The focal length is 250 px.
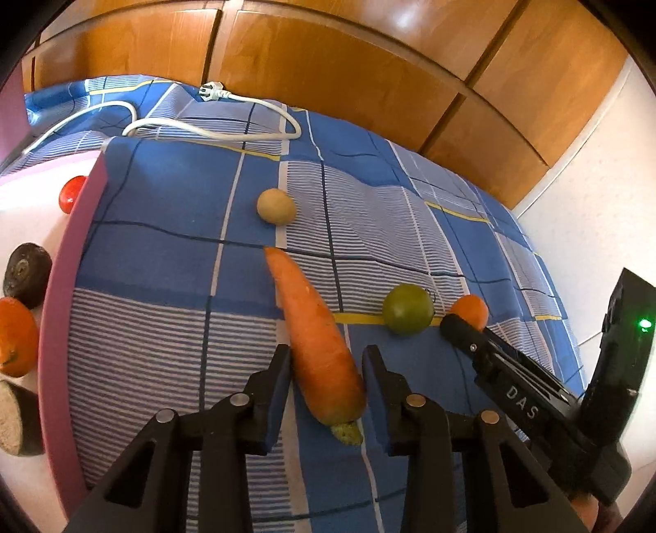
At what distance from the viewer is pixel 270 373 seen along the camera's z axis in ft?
0.31

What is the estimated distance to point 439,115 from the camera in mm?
327

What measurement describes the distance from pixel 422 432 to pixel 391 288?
125 mm

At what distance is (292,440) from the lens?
0.10 m

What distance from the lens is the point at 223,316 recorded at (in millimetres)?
123

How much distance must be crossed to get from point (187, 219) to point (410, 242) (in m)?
0.18

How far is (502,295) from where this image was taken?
0.766ft

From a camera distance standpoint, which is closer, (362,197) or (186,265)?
(186,265)

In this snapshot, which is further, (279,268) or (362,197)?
(362,197)

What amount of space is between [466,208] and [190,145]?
1.172 feet

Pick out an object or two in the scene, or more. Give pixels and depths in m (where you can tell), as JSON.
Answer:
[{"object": "dark round vegetable", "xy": [27, 275]}, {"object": "carrot", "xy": [316, 336], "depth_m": 0.112}, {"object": "white power cable", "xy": [205, 129]}, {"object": "small potato", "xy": [276, 205], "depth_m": 0.160}, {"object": "pink-rimmed tray", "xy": [62, 287]}, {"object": "orange fruit", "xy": [14, 336]}]

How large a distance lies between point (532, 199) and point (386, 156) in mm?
527

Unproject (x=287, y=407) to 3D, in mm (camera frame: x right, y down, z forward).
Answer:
(-18, 58, 110)

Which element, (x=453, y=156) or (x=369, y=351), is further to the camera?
(x=453, y=156)

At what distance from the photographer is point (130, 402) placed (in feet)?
0.26

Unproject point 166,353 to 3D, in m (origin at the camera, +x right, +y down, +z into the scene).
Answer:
(-0.076, 0.033, 0.100)

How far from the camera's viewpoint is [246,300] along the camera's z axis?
13.3 cm

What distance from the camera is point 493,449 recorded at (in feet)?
0.16
